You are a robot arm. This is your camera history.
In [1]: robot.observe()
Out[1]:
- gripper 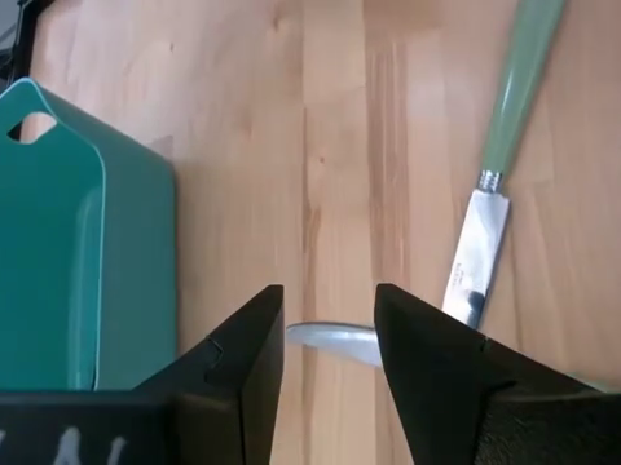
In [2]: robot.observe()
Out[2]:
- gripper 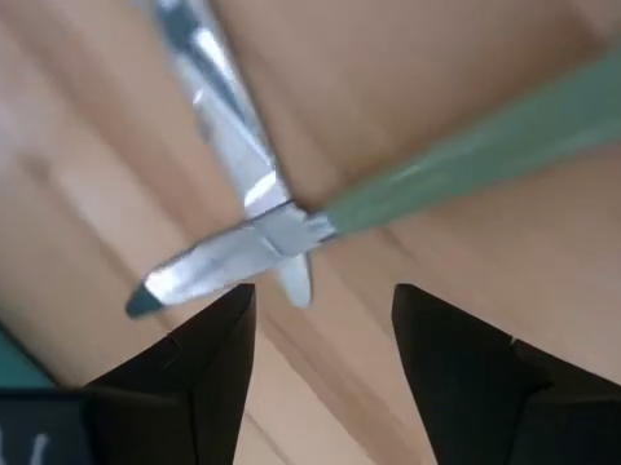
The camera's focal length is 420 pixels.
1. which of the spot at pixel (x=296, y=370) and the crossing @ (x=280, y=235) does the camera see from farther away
The spot at pixel (x=296, y=370).
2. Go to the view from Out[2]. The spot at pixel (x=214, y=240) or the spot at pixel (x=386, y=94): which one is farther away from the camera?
The spot at pixel (x=214, y=240).
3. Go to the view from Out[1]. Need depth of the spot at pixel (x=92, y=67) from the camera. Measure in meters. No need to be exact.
Approx. 0.49 m.
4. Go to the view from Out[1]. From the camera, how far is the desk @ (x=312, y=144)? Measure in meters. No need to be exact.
Approx. 0.28 m.
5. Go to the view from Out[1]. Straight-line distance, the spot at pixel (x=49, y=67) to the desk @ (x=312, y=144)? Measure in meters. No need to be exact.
Approx. 0.49 m.
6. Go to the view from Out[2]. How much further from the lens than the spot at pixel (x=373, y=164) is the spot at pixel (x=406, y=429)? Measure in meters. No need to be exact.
Approx. 0.04 m.
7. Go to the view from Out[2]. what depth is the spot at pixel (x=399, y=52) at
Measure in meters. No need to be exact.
Approx. 0.12 m.
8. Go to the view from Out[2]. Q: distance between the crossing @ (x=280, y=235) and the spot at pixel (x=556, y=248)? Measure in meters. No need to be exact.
Approx. 0.09 m.
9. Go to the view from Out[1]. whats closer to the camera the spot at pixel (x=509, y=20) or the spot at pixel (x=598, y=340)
The spot at pixel (x=598, y=340).
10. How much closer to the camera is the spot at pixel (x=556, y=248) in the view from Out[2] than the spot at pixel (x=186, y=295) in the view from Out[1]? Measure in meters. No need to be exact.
0.20 m.
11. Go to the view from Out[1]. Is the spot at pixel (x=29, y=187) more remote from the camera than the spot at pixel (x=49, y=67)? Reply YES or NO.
NO.
